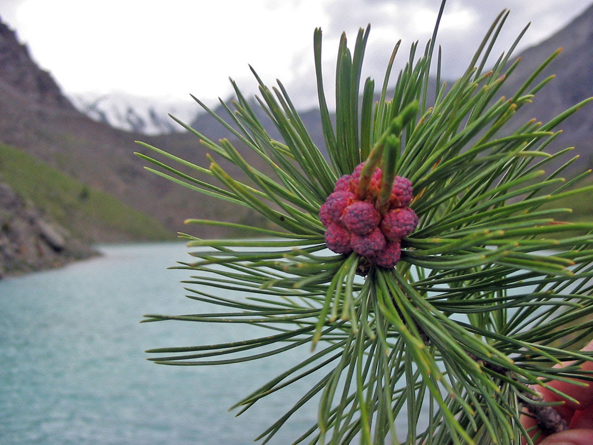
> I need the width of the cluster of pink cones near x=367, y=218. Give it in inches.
Looks like 0.9 in.
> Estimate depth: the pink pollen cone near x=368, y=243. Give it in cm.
It's 14.1 cm away.
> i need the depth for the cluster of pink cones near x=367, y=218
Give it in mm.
140 mm or so.
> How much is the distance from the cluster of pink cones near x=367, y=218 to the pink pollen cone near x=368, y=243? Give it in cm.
Best guess: 0.6 cm.
